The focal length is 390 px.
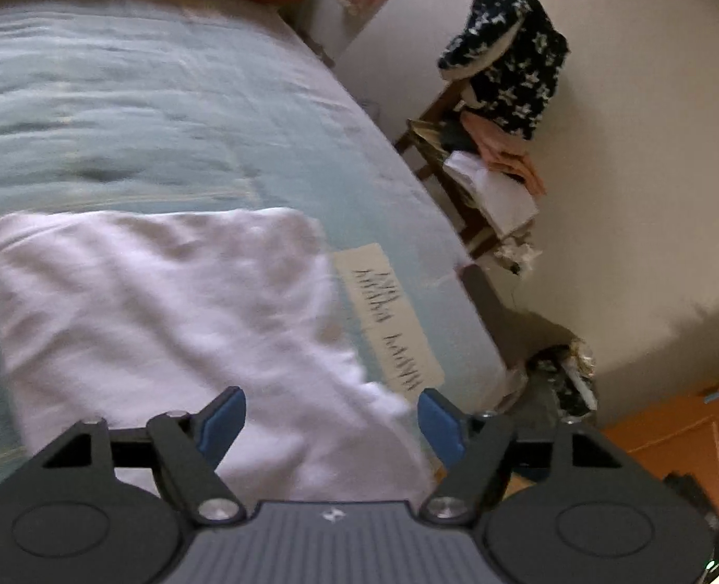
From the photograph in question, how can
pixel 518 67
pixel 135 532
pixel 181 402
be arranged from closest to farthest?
1. pixel 135 532
2. pixel 181 402
3. pixel 518 67

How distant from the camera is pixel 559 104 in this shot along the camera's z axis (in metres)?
1.09

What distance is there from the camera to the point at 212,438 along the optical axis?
0.340ft

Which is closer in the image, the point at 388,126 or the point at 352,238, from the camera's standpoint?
the point at 352,238

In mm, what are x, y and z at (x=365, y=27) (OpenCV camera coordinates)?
(48, -1233, 1500)

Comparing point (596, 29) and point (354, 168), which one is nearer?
point (354, 168)

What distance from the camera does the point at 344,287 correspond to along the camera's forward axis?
33.7 centimetres

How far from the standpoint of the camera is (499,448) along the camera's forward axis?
82mm

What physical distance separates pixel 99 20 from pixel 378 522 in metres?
0.55

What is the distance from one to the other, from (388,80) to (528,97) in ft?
2.39

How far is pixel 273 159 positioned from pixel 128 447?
338mm

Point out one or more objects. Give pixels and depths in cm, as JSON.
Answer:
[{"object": "white garment", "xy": [171, 316], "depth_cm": 20.6}, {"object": "pale blue bed cover", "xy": [103, 107], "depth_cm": 25.9}]

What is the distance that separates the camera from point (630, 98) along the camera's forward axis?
919mm

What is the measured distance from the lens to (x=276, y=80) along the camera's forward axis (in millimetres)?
459

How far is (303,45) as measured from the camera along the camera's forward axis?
0.59m

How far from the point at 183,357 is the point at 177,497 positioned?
0.497 feet

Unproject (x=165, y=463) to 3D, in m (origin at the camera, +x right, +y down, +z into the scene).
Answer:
(-0.041, 0.037, 0.069)

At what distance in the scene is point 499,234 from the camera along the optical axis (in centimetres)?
96.9
